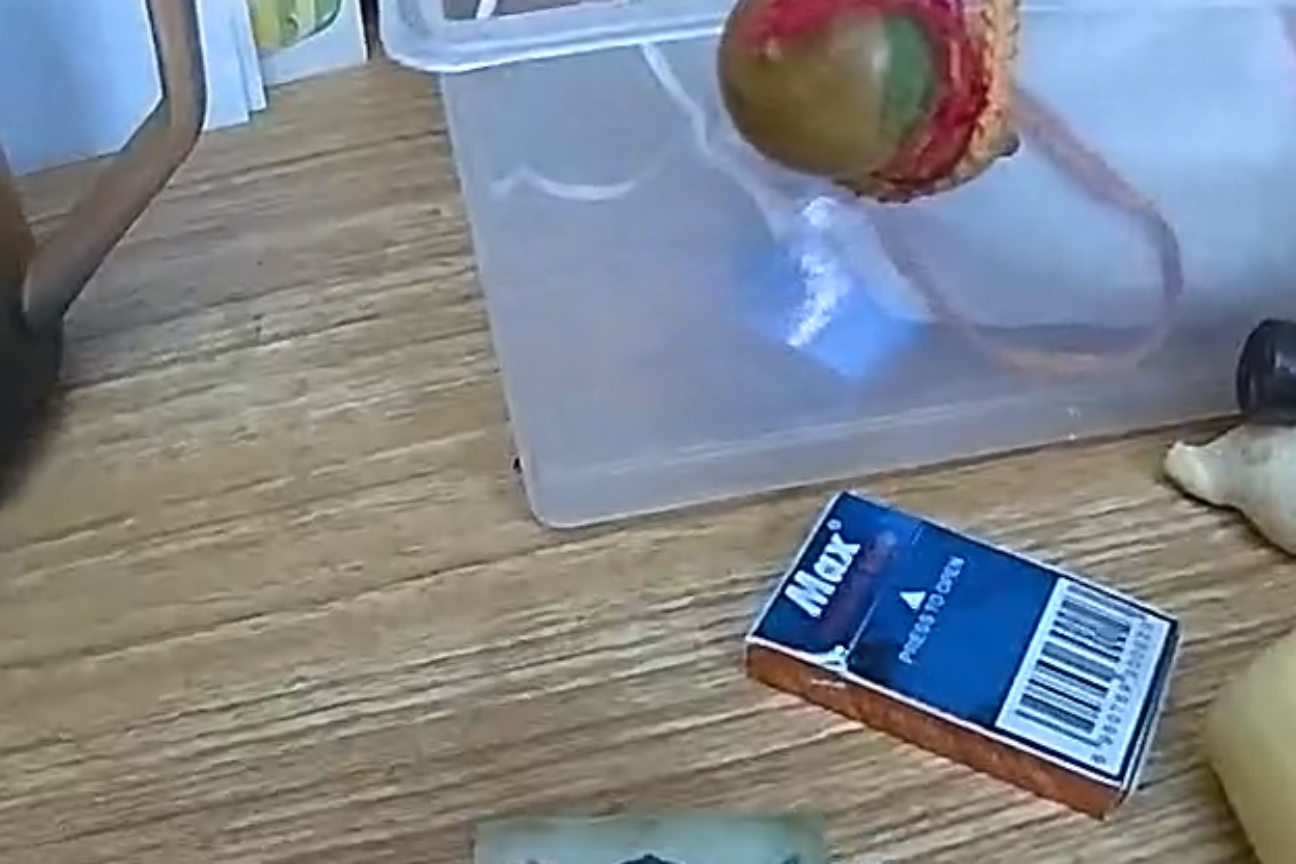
**Question:** Bucketing x into two bins where bin 0 is the left half, which does the blue matchbox near x=964, y=673 fall in, column 1 or column 0?
**Answer:** Column 1

**Question:** Would the centre of the photo get closer to the blue matchbox near x=964, y=673 if the blue matchbox near x=964, y=673 were nudged slightly rightward?
**Answer:** No

